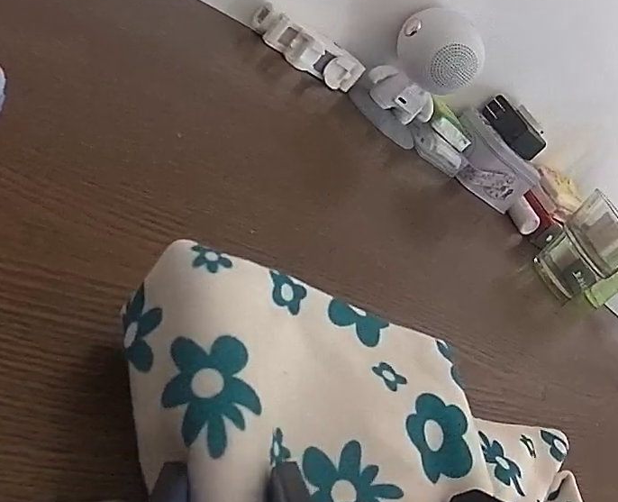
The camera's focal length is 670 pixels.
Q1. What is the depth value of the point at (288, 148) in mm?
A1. 435 mm

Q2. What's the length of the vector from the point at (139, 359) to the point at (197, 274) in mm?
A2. 27 mm

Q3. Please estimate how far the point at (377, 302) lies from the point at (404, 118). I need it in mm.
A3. 324 mm

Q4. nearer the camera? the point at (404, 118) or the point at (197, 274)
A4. the point at (197, 274)

